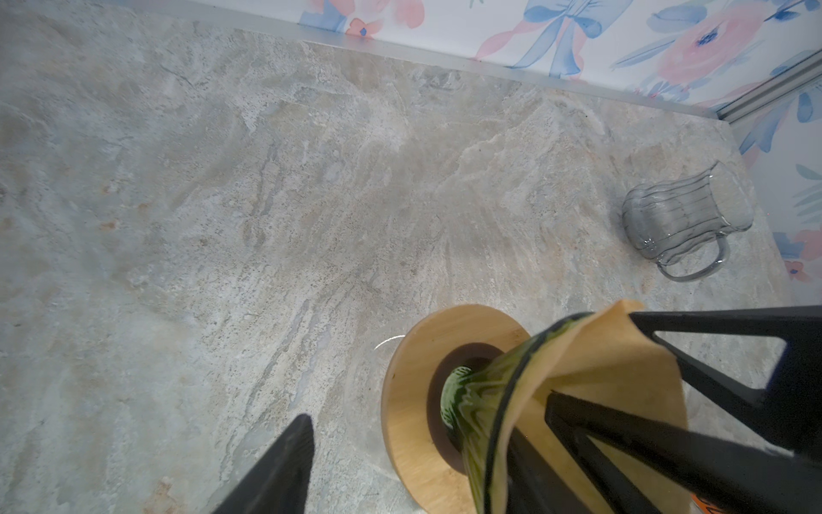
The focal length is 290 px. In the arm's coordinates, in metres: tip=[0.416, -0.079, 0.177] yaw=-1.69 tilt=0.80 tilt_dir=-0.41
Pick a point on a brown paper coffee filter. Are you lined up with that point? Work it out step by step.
Brown paper coffee filter: at (600, 357)
Spot straight below the gripper: (346, 384)
Gap right in the image ≈ 0.077 m
Gap up in the image ≈ 0.021 m
Image right, in the arm's axes = (cos(yaw), sin(yaw)) = (cos(-1.69), sin(-1.69)) = (-0.119, -0.993)
Image up, in the arm's axes = (-sin(yaw), cos(yaw)) = (0.993, -0.119)
Move = gap right × image right + gap up × image up = 0.077 × (-0.119, -0.993) + 0.021 × (0.993, -0.119) = (0.012, -0.079) m
Target = tip + move = (0.416, -0.079) + (0.012, -0.079) = (0.428, -0.158) m
Length of the move = √(0.012² + (-0.079)²) = 0.080 m
Lined up (within 0.02 m)? 0.080 ≥ 0.02, so no
